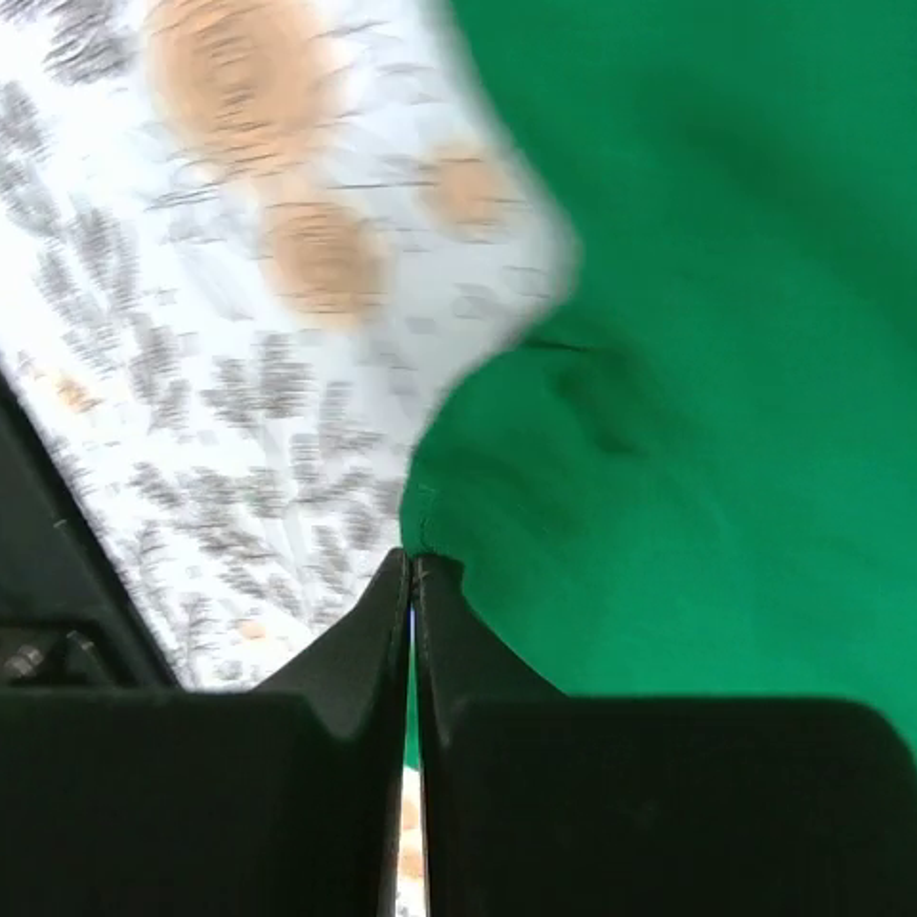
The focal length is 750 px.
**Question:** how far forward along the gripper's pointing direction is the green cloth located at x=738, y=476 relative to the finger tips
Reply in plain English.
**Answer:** The axial distance from the jaws to the green cloth located at x=738, y=476 is 2.7 cm.

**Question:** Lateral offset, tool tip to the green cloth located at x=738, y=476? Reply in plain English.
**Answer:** Measured sideways from the fingers, the position of the green cloth located at x=738, y=476 is 7.4 cm to the right.

